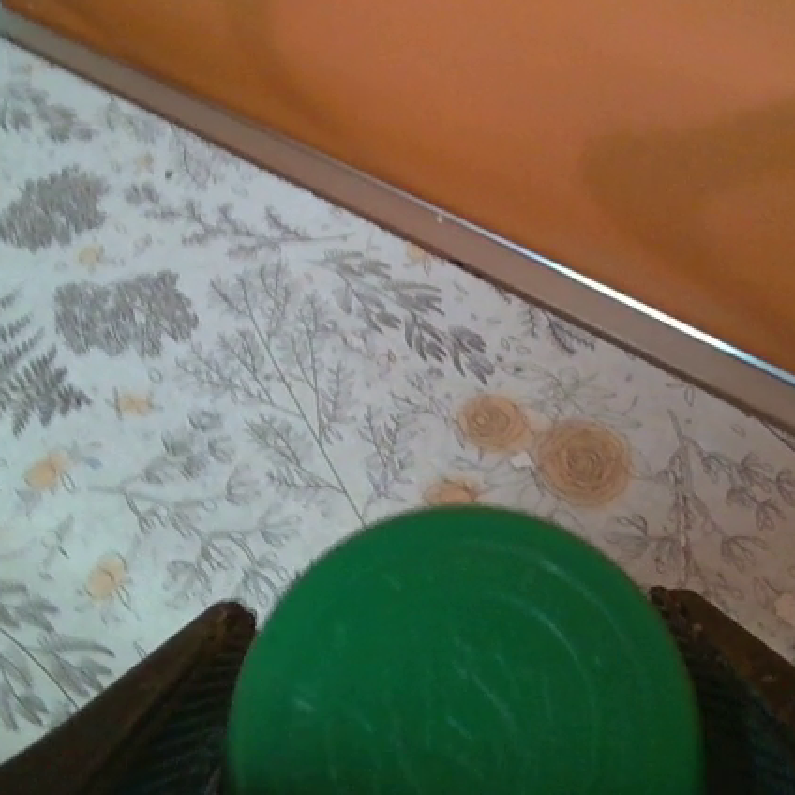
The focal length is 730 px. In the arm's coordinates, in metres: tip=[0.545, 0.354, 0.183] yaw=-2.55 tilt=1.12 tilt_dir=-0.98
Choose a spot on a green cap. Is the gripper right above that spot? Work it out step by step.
Green cap: pixel (465, 670)
Where the gripper would land: (455, 629)
Offset right in the image ≈ 0.001 m
Offset up in the image ≈ -0.014 m
Image right, in the arm's axes = (cos(yaw), sin(yaw)) = (cos(-2.55), sin(-2.55)) = (-0.830, -0.558)
Image up, in the arm's axes = (-sin(yaw), cos(yaw)) = (0.558, -0.830)
Move = offset right × image right + offset up × image up = 0.001 × (-0.830, -0.558) + (-0.014) × (0.558, -0.830) = (-0.009, 0.011) m
New position = tip + move = (0.545, 0.354) + (-0.009, 0.011) = (0.536, 0.365) m
Distance to move = √((-0.009)² + 0.011²) = 0.014 m
Lined up (within 0.02 m)? 0.014 < 0.02, so yes
